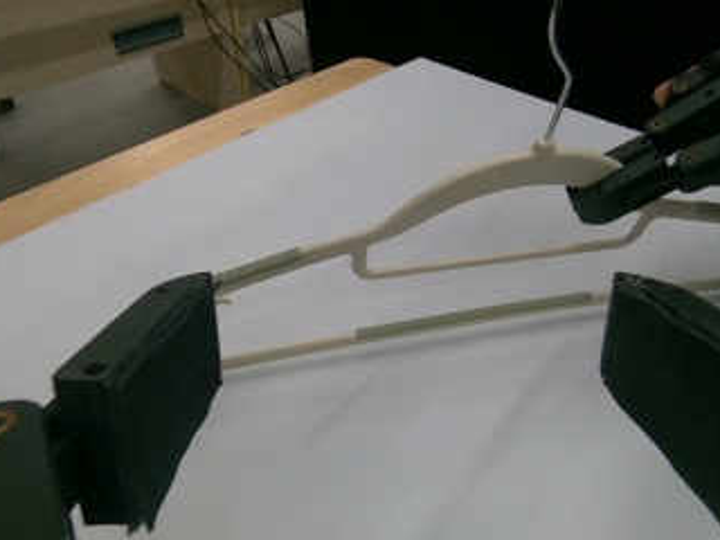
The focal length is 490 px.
nearest to cam (point <223, 352>|point <50, 140>)	Point <223, 352>
estimated 3D distance, point <455, 406> to point <223, 352>	137 mm
depth of point <277, 338>	297 mm
